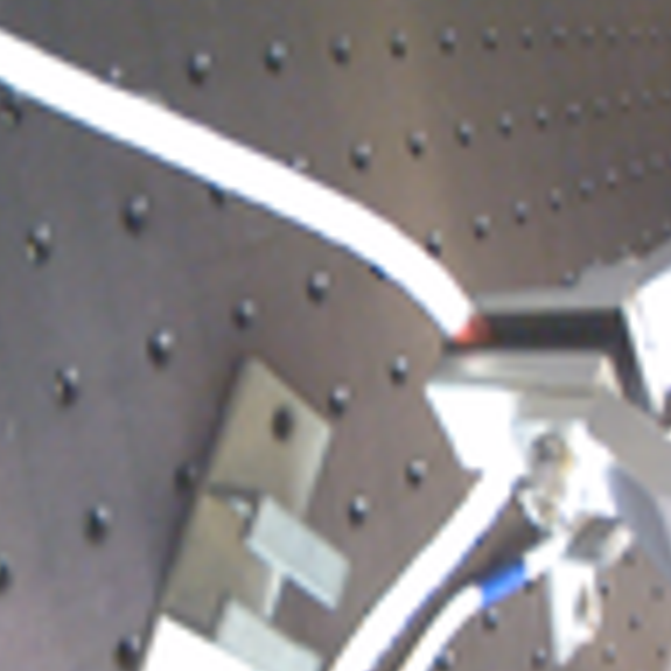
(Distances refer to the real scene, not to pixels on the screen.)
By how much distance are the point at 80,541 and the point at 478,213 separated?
15.7 cm

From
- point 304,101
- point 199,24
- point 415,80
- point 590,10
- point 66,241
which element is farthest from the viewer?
point 590,10

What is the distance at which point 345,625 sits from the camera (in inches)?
8.05

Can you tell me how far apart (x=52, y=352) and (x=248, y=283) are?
0.054 metres

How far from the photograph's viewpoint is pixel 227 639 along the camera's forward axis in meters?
0.149

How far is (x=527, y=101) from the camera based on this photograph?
27.5 centimetres

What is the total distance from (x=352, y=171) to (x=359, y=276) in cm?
2.3

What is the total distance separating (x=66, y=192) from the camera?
6.27 inches

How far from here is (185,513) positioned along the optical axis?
17.5cm

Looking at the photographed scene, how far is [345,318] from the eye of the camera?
0.210 meters

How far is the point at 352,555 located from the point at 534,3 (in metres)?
0.184

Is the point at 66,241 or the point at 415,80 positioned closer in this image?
the point at 66,241

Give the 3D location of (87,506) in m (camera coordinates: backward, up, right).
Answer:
(-0.159, -0.029, -0.056)

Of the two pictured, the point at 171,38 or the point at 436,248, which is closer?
the point at 171,38

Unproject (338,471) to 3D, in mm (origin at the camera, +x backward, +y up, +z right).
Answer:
(-205, -29, 1)

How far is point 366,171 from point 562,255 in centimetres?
10.5

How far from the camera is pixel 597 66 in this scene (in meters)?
0.313

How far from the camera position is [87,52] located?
16.3 cm

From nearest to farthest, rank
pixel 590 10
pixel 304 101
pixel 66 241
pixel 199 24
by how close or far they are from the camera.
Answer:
pixel 66 241 → pixel 199 24 → pixel 304 101 → pixel 590 10

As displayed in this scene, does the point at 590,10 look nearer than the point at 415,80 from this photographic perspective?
No

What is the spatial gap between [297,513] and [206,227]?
0.201 feet

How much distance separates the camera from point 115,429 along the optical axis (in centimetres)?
16.4

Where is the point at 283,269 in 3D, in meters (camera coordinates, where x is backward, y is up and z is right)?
(-0.197, 0.013, -0.014)
